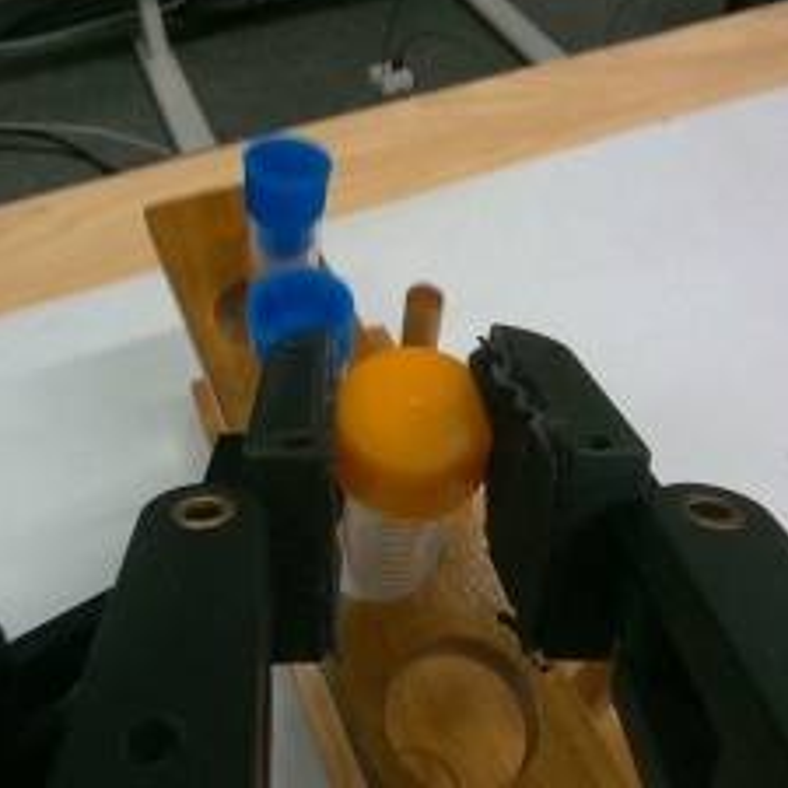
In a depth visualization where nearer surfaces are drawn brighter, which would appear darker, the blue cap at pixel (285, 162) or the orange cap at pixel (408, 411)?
the blue cap
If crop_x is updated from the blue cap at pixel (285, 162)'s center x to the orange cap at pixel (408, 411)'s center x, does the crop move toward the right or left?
right
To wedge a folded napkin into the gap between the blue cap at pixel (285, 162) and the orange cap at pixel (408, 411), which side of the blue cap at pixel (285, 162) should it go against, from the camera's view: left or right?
right
